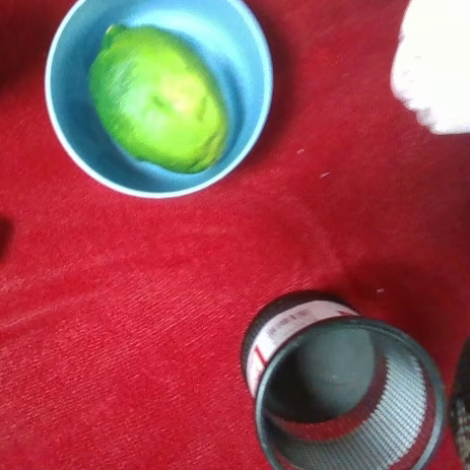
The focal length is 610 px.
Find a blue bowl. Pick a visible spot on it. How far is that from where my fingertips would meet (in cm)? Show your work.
Where the fingertips would meet: pixel (193, 380), depth ≈ 12.4 cm
Blue bowl: pixel (203, 12), depth ≈ 33.6 cm
Forward = object depth - fingertip depth = 33.6 - 12.4 = 21.2 cm
Right of the fingertips ≈ 1.1 cm
Down from the fingertips ≈ -14.8 cm
Distance = √(forward² + right² + down²) = √(21.2² + 1.1² + (-14.8)²) = 25.9 cm
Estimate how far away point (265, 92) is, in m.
0.312
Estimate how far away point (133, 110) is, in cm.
30.5
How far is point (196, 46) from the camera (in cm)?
35.6
